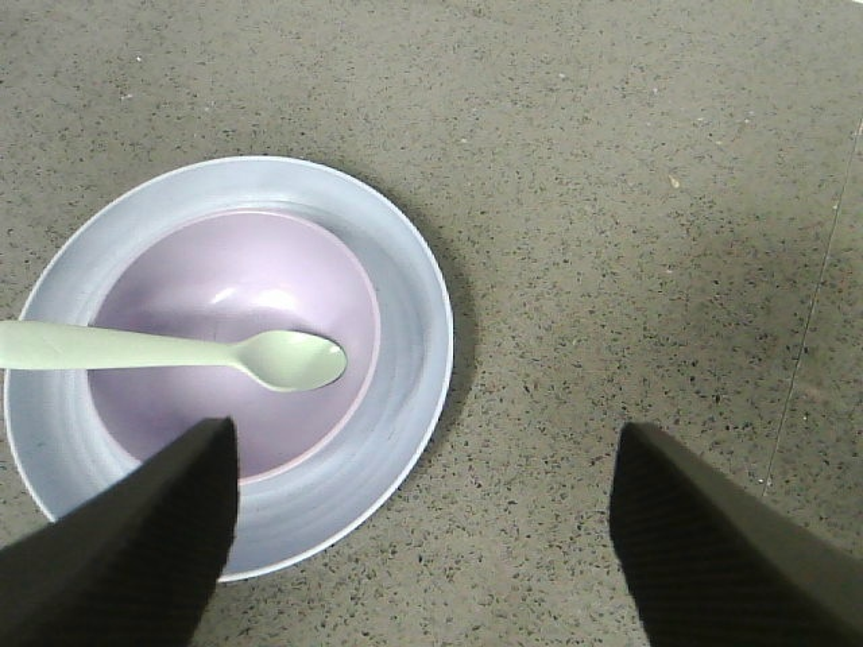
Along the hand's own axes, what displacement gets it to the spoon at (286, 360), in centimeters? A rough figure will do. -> left 7 cm / down 8 cm / forward 20 cm
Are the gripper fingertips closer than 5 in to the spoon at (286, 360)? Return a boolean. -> false
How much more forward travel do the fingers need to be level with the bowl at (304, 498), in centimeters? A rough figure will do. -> 16 cm
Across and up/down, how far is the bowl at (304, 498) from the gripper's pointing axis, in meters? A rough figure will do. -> left 0.06 m / down 0.13 m
